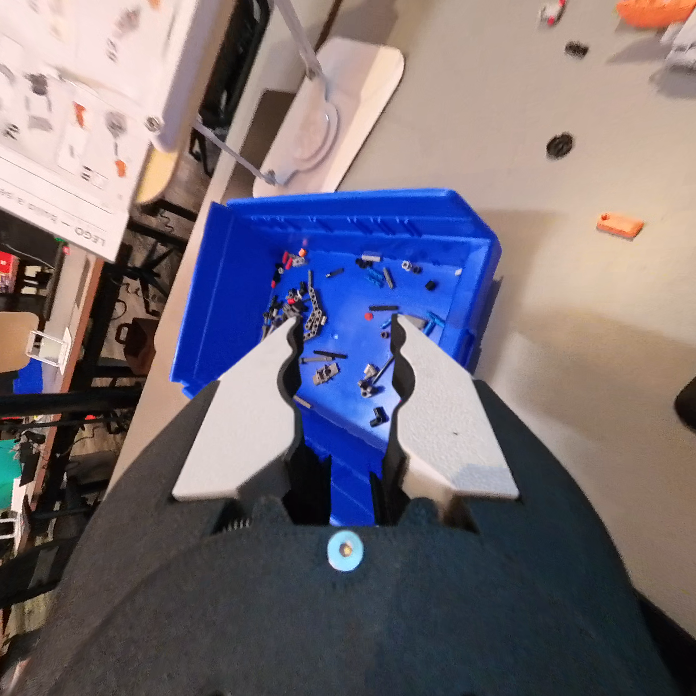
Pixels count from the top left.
### How much distance separates the camera from point (293, 261)?
A) 65.3 cm
B) 37.0 cm
C) 21.0 cm
B

### Tell me which of point (649, 334) and point (402, 287) is more distant from the lens.
A) point (649, 334)
B) point (402, 287)
B

### How far is point (402, 287) from point (605, 620)?
A) 26.0 cm
B) 50.0 cm
A

### what is distance of point (432, 364) to the camera
A) 18.2 cm
B) 9.9 cm
B

### Identify whichever of point (694, 122) and point (605, 620) lies farther from the camera.
A) point (694, 122)
B) point (605, 620)
A

### I want to know how far point (478, 373) is from the camera.
A) 23.9 cm
B) 44.6 cm
A

